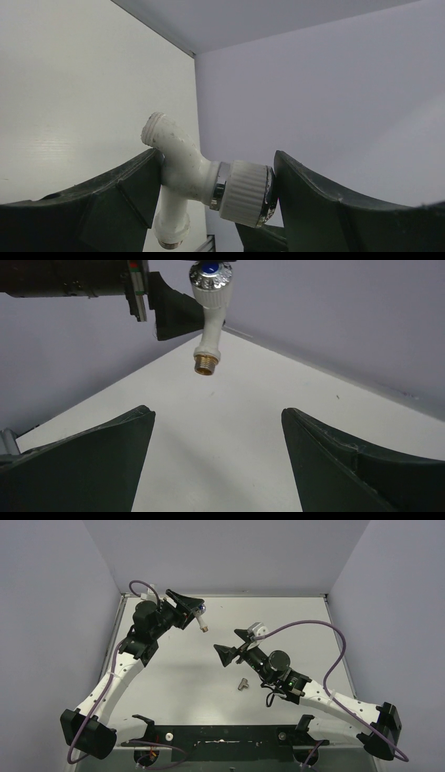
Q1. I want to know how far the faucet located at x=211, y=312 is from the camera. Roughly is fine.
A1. ~22 cm

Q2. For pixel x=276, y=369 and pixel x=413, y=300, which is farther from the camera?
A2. Pixel x=276, y=369

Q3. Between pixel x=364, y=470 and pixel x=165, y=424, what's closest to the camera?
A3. Pixel x=364, y=470

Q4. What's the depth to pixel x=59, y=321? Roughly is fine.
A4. ~56 cm

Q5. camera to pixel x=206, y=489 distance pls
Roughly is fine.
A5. ~43 cm

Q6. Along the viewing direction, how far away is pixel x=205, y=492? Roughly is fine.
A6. ~43 cm

